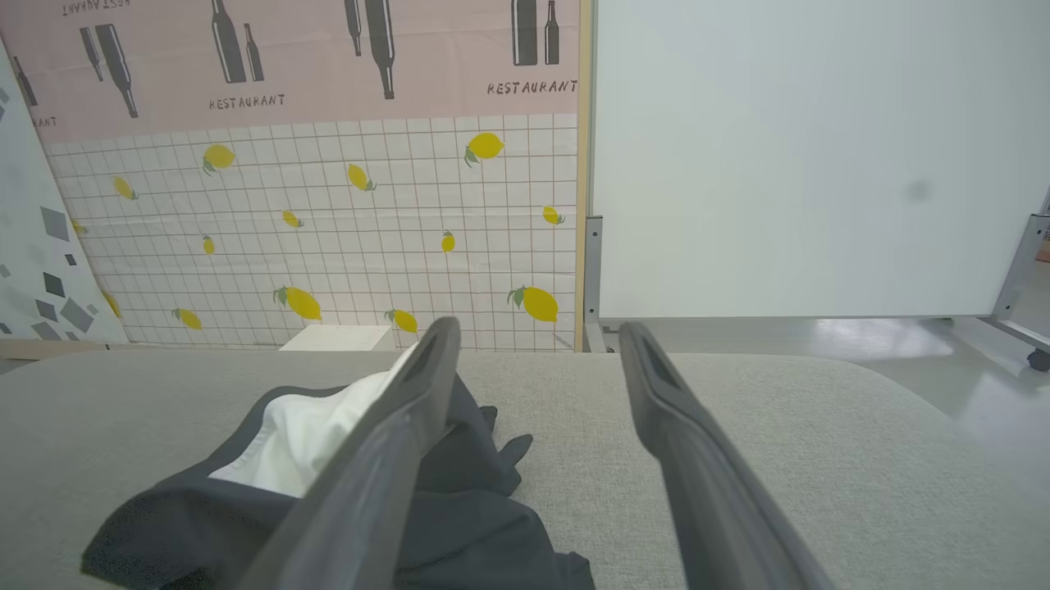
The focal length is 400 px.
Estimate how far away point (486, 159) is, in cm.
79.2
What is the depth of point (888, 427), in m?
0.324
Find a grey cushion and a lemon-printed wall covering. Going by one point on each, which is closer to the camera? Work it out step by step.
Grey cushion: pixel (913, 517), depth ≈ 24.5 cm
Lemon-printed wall covering: pixel (264, 230), depth ≈ 89.5 cm
Compare the depths: 24.5 < 89.5
Closer to the camera: grey cushion
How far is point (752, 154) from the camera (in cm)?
89.0
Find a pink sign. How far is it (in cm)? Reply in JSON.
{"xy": [140, 66], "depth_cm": 77.5}
